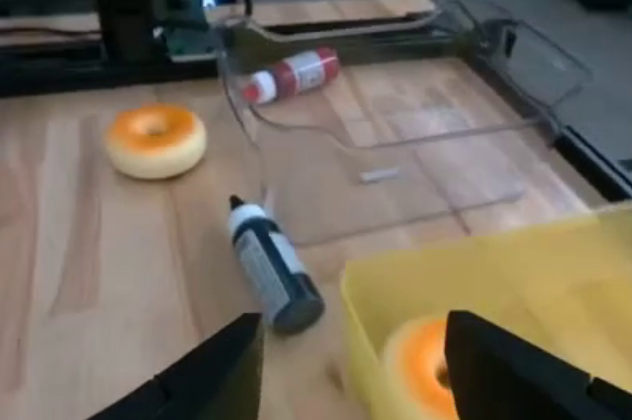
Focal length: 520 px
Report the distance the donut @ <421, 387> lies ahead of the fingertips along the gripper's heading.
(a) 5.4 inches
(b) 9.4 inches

a

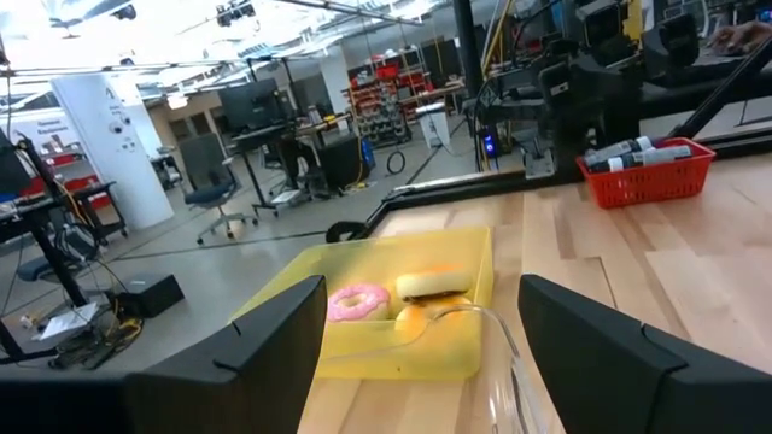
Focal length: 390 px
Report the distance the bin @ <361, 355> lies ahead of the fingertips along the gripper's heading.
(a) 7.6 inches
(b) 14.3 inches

a

